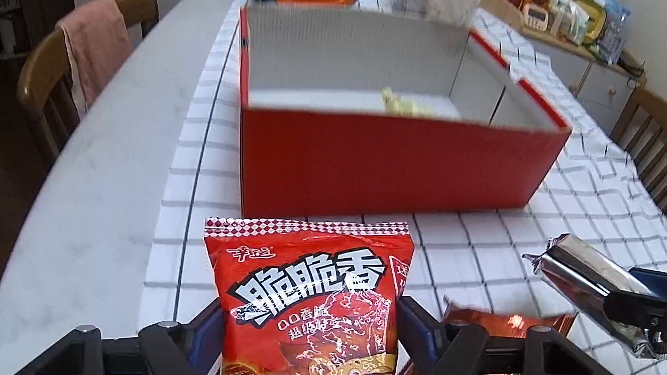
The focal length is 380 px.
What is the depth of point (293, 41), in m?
0.387
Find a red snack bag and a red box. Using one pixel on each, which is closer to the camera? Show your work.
Red snack bag: at (307, 293), depth ≈ 13.2 cm
Red box: at (321, 148), depth ≈ 24.4 cm
Compare the depths: 13.2 < 24.4
Answer: red snack bag
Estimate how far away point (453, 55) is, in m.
0.421
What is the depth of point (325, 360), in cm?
12.3
